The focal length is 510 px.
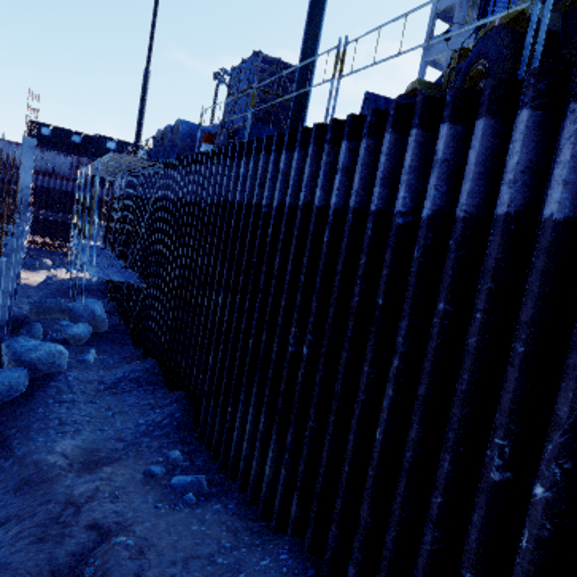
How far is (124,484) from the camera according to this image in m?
8.79

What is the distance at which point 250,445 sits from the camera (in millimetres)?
8595

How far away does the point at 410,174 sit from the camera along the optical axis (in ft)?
18.1

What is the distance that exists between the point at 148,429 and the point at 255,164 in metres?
6.14

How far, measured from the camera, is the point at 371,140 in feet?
20.8

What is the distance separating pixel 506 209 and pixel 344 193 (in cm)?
293

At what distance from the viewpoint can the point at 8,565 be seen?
7009mm

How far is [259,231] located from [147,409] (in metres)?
5.90

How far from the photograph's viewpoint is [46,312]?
2016cm

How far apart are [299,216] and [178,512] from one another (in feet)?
16.0

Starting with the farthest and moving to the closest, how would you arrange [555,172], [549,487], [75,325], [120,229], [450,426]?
[120,229], [75,325], [450,426], [555,172], [549,487]

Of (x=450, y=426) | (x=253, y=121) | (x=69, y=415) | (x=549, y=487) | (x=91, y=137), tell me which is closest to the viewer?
(x=549, y=487)

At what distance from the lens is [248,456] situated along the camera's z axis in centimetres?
861

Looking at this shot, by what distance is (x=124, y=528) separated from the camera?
7.45m

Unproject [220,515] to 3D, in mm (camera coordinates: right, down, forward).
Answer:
(-1017, 3500, 7772)

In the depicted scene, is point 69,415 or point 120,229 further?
point 120,229

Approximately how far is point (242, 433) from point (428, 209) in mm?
5639

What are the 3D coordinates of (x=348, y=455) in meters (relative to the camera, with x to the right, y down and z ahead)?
(0.73, 1.97, 5.83)

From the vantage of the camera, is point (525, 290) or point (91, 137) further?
point (91, 137)

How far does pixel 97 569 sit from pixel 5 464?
4.50 m

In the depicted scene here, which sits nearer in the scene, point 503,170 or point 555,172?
point 555,172

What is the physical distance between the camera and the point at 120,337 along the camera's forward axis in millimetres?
19679

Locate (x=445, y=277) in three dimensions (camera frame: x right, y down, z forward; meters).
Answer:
(1.52, -0.10, 4.75)
